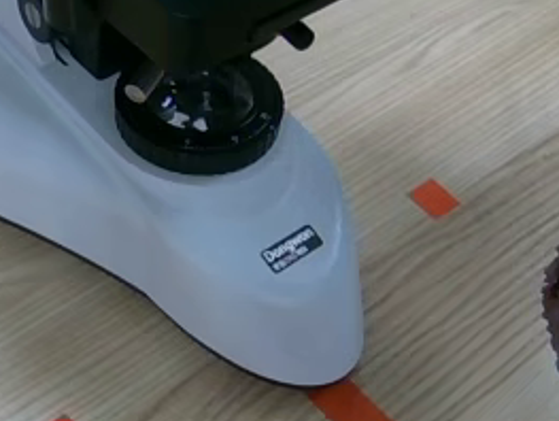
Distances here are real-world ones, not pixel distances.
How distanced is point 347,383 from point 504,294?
8.9cm

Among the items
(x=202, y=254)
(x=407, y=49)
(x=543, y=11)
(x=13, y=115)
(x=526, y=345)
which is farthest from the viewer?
(x=543, y=11)

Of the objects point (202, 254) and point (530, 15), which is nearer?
point (202, 254)

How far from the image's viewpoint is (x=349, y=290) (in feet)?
1.061

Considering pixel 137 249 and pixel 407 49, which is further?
pixel 407 49

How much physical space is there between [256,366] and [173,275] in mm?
47

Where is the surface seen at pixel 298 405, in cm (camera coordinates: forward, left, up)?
(33.1, -0.7, -7.7)

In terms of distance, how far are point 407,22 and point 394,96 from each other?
0.222 feet

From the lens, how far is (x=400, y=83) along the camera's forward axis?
47.0 cm

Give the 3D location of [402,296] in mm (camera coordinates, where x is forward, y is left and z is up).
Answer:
(374, -52, -38)

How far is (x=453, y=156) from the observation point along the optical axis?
0.438 m

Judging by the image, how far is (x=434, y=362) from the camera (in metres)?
0.354

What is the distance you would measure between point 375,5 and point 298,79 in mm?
86

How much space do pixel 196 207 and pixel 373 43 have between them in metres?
0.226

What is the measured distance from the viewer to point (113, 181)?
312 mm

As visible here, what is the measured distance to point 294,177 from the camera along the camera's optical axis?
322 millimetres

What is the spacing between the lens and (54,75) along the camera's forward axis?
322 millimetres

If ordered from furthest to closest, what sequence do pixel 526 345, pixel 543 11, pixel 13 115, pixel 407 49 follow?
pixel 543 11 > pixel 407 49 > pixel 526 345 > pixel 13 115

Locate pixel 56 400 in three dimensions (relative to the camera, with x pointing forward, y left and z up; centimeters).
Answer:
(31.4, 8.7, -7.4)

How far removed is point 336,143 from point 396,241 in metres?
0.066

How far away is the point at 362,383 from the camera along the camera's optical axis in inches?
13.45

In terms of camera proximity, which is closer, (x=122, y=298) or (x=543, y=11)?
(x=122, y=298)

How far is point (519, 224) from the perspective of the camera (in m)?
0.413
